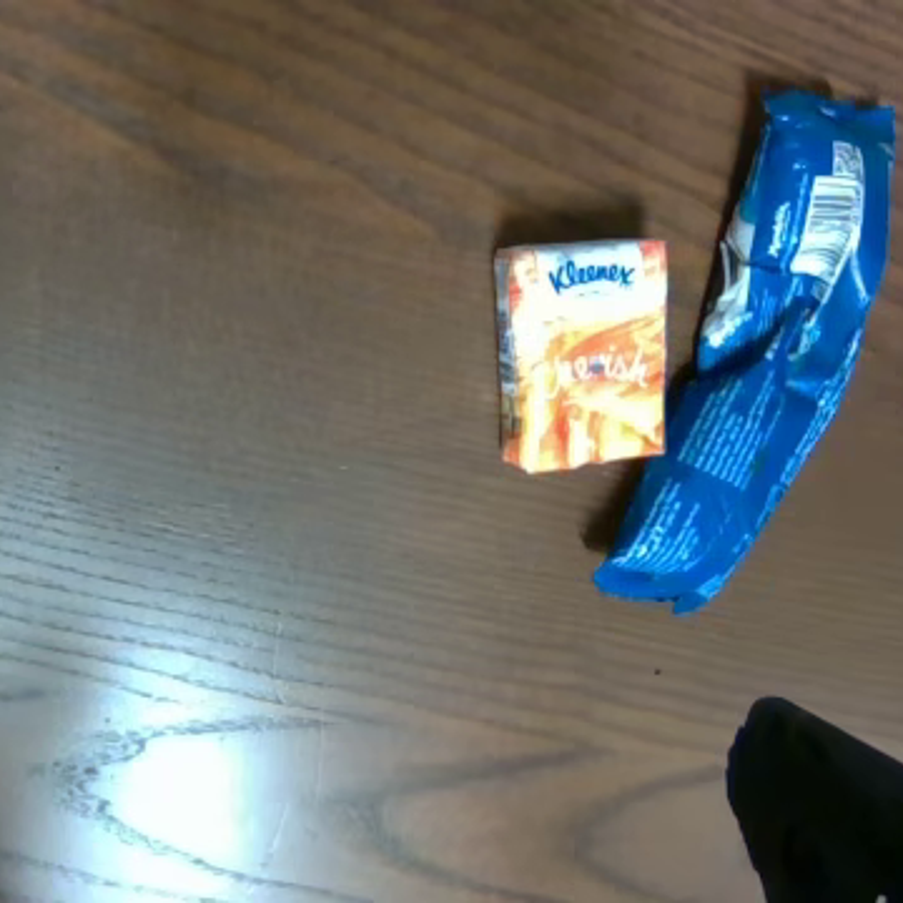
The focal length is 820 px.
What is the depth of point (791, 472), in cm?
28.8
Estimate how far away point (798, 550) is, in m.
0.34
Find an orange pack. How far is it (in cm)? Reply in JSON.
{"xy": [580, 292], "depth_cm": 25.9}
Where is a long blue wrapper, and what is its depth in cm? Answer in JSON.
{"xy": [803, 239], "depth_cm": 27.0}
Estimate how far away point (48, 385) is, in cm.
26.5
